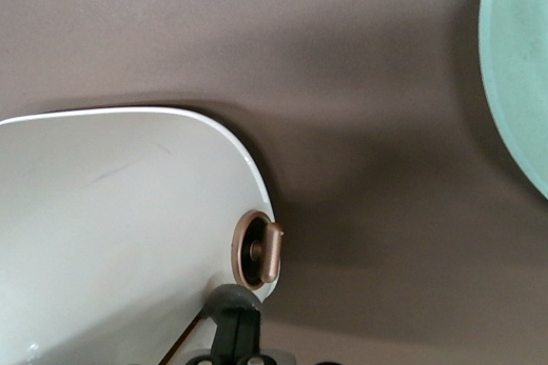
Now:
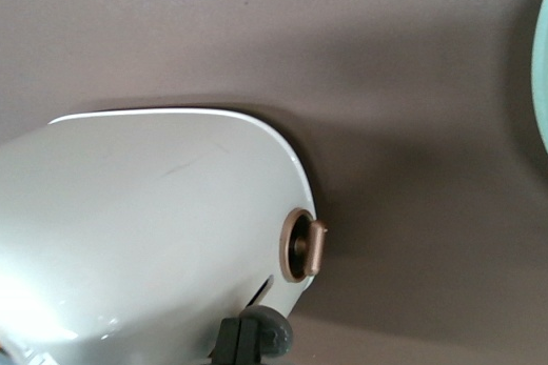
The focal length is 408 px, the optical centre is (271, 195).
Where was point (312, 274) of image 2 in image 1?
[270, 280]
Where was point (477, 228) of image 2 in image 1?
[439, 221]
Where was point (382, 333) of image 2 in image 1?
[350, 335]
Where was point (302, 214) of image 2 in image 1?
[257, 216]
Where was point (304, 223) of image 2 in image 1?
[259, 226]
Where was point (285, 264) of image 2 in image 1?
[238, 271]
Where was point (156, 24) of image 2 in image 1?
[92, 17]
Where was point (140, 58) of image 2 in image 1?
[79, 54]
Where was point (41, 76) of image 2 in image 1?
out of view
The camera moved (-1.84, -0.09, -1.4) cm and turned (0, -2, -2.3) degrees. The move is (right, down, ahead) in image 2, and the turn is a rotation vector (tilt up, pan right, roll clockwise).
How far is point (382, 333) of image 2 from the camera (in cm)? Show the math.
Match in image 1: (350, 335)
Lens distortion: small
Corrected for the turn = (350, 335) rotated by (0, 2, 2.3) degrees = (359, 339)
Parallax in x = 359 - 382 = -23 px
Pixels from centre = 359 - 271 = 88 px
Depth = (focal length * move right - pixels from centre * move ahead) / parallax = (408 * (-1.84) - 88 * (-1.4)) / (-23) = (-750.72 - (-123.2)) / (-23) = -627.52 / (-23) = 27.3 cm
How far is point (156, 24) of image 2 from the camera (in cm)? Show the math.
Match in image 1: (92, 17)
Lens distortion: small
Corrected for the turn = (92, 17) rotated by (0, 2, 2.3) degrees = (116, 13)
Parallax in x = 116 - 156 = -40 px
Pixels from centre = 116 - 271 = -155 px
Depth = (focal length * move right - pixels from centre * move ahead) / parallax = (408 * (-1.84) - (-155) * (-1.4)) / (-40) = (-750.72 - 217) / (-40) = -967.72 / (-40) = 24.2 cm
